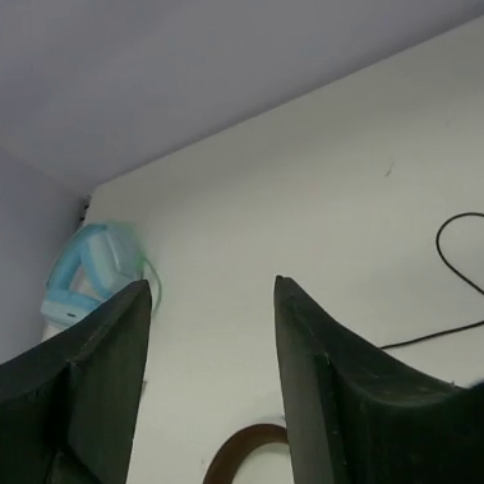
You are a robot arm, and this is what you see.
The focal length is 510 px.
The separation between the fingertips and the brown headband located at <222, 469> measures 43 centimetres.
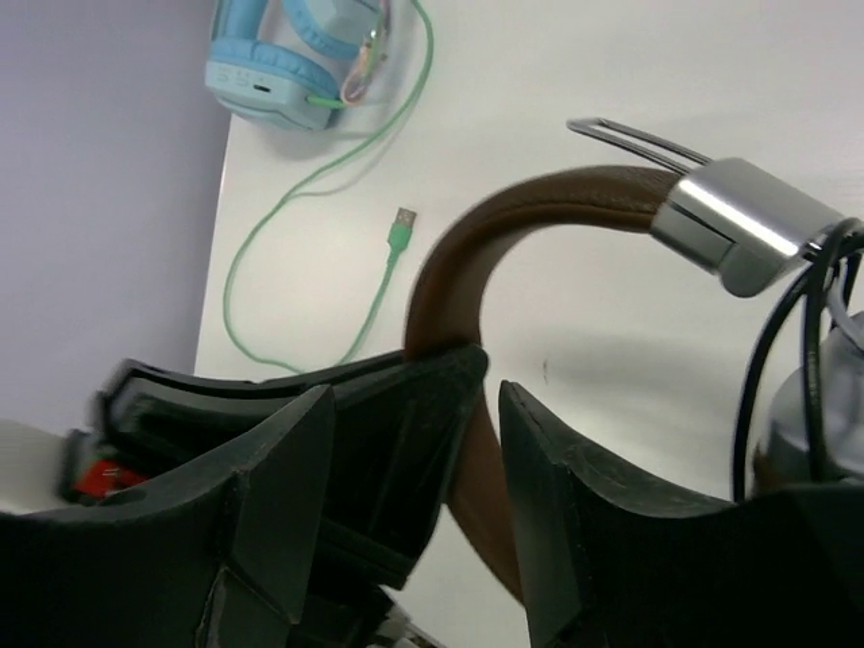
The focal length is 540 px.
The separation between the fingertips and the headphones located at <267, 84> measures 34 centimetres.
